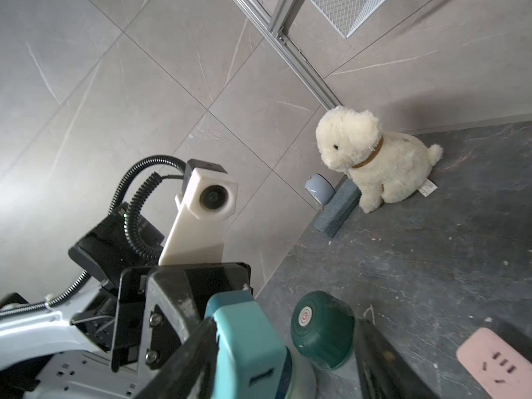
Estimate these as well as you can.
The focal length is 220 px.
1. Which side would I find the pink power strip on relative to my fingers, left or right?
Right
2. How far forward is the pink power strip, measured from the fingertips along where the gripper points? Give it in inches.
2.1 inches
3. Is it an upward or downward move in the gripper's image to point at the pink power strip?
Down
